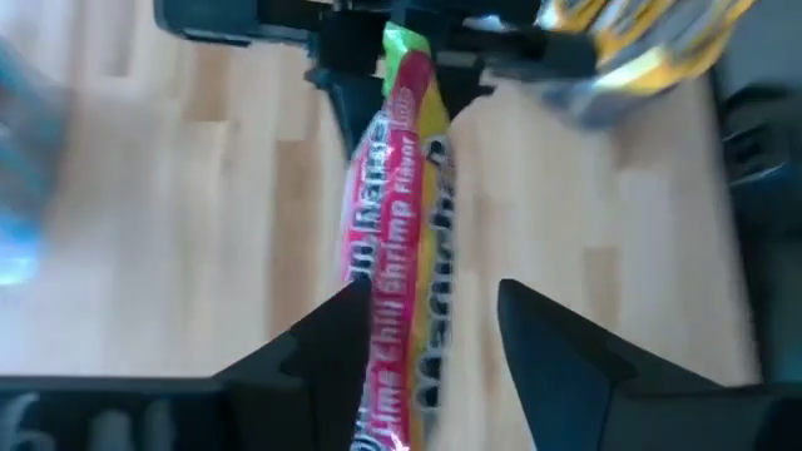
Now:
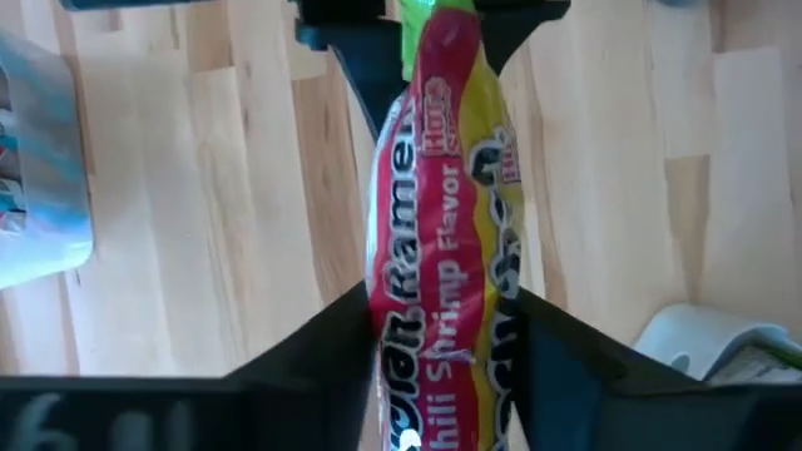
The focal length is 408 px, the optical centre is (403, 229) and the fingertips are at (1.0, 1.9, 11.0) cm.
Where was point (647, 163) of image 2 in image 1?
[569, 249]
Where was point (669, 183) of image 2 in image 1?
[587, 267]
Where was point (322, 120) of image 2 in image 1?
[296, 180]
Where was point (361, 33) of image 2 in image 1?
[359, 80]
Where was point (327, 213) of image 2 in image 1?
[286, 264]
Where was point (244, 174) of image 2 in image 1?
[213, 218]
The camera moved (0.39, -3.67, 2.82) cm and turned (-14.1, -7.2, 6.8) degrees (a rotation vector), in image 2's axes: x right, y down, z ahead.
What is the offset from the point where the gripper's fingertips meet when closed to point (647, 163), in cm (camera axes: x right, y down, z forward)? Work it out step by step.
Match in image 1: (569, 249)
Lens distortion: small
Corrected for the turn = (569, 249) rotated by (14.1, 7.2, -6.8) degrees = (633, 121)
Shift in y = 121 - 163 = -42 px
Pixels from centre = 121 - 229 = -108 px
Depth = (focal length · move down - pixels from centre · move ahead) / shift = (408 · (-3.67) - (-108) · 2.82) / (-42) = (-1497.36 - (-304.56)) / (-42) = -1192.8 / (-42) = 28.4 cm
Right of the camera ≈ 17.2 cm
Down from the camera ≈ -4.7 cm
Offset = (right, down, depth) - fingertips = (17.2, -4.7, 28.4) - (1.0, 1.9, 11.0) = (16.2, -6.6, 17.4) cm
Would the fingertips close on that exact spot? no
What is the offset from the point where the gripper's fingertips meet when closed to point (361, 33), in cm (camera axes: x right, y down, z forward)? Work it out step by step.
Match in image 1: (359, 80)
Lens distortion: small
Corrected for the turn = (359, 80) rotated by (14.1, 7.2, -6.8) degrees = (382, -41)
Shift in y = -41 - 33 = -74 px
Pixels from centre = -41 - 229 = -270 px
Depth = (focal length · move down - pixels from centre · move ahead) / shift = (408 · (-3.67) - (-270) · 2.82) / (-74) = (-1497.36 - (-761.4)) / (-74) = -735.96 / (-74) = 9.9 cm
Right of the camera = (x - centre x) · depth / focal length = (361 - 403) · 9.9 / 408 = -1.0 cm
Down from the camera = (y - centre y) · depth / focal length = (33 - 229) · 9.9 / 408 = -4.8 cm
Offset = (right, down, depth) - fingertips = (-1.0, -4.8, 9.9) - (1.0, 1.9, 11.0) = (-2.0, -6.7, -1.1) cm
Would the fingertips close on that exact spot? no
